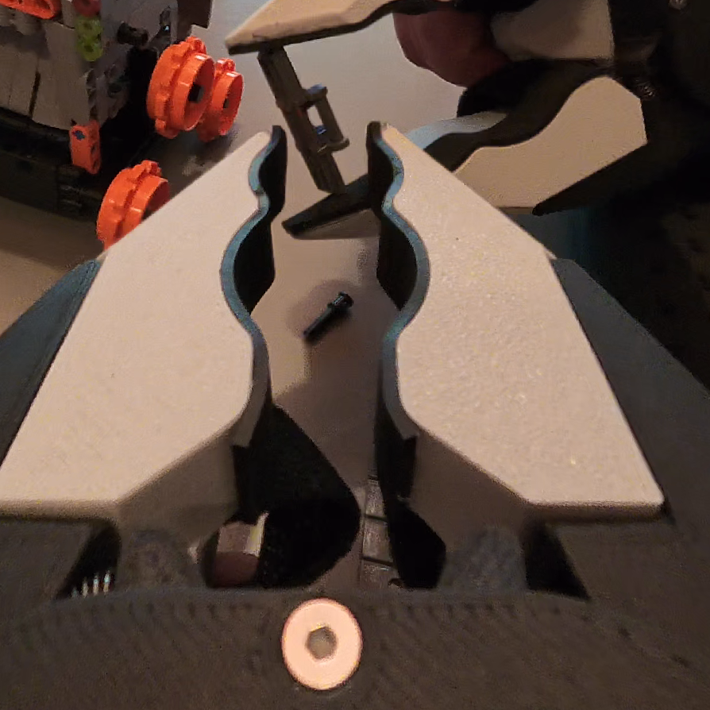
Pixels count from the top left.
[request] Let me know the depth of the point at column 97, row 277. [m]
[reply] I'd say 0.089 meters.
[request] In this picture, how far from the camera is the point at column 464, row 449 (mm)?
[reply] Maybe 72 millimeters.
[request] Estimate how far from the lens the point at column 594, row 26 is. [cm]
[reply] That's 16.9 centimeters.
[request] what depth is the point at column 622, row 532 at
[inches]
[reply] The camera is 2.7 inches from the point at column 622, row 532.
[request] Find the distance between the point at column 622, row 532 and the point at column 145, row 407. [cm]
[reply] Estimated: 5.1 centimeters.
